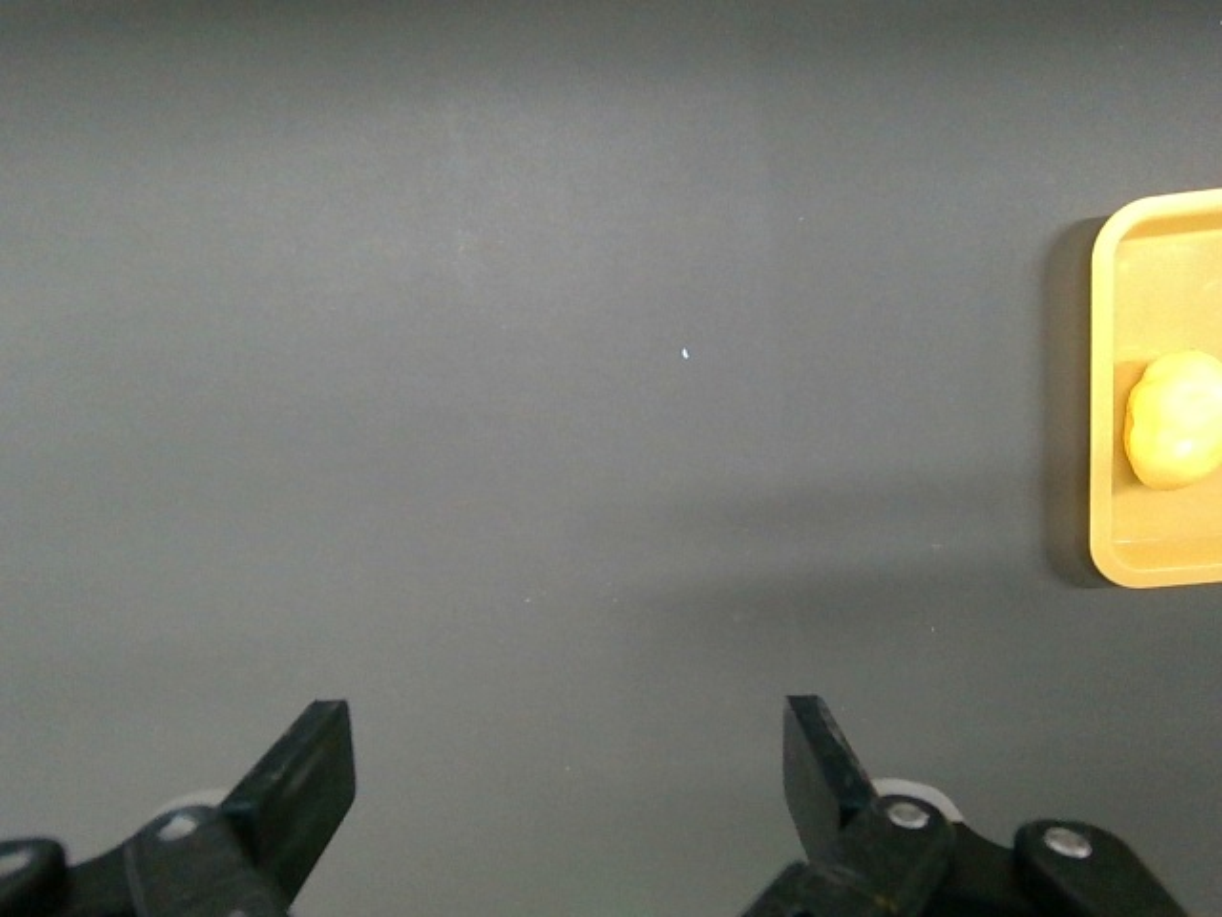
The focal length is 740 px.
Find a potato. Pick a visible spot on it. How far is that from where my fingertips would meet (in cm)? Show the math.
Where the fingertips would meet: at (570, 746), depth ≈ 16.4 cm
Potato: at (1173, 419), depth ≈ 47.3 cm
Forward = object depth - fingertip depth = 47.3 - 16.4 = 30.9 cm
Right of the fingertips ≈ 36.9 cm
Down from the fingertips ≈ -9.3 cm
Straight-line distance = √(forward² + right² + down²) = √(30.9² + 36.9² + (-9.3)²) = 49.0 cm
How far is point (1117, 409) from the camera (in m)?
0.513
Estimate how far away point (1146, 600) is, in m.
0.540
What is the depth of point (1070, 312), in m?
0.507
